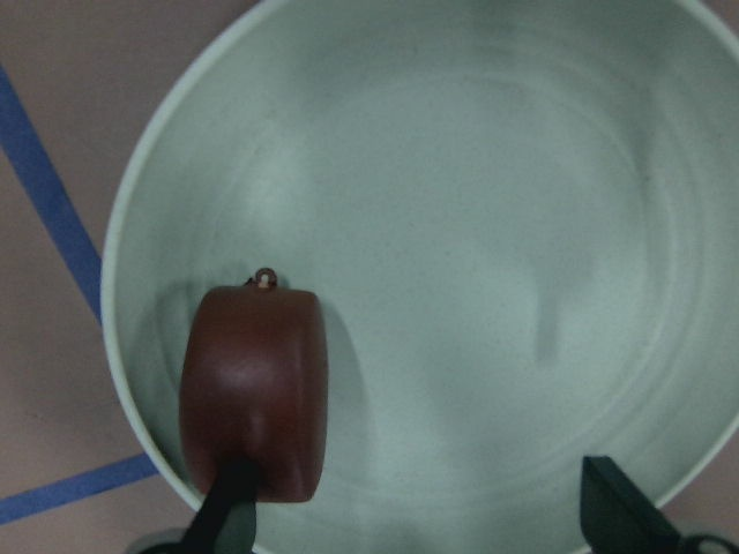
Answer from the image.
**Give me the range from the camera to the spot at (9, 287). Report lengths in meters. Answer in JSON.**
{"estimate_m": 0.159}

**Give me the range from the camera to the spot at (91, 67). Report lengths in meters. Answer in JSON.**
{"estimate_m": 0.140}

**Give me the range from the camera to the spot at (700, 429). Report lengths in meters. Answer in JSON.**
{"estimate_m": 0.180}

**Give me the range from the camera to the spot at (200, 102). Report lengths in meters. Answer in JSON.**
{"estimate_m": 0.126}

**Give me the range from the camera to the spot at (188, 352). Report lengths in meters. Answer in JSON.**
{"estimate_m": 0.138}

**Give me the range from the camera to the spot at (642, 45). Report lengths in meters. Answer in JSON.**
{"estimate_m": 0.139}

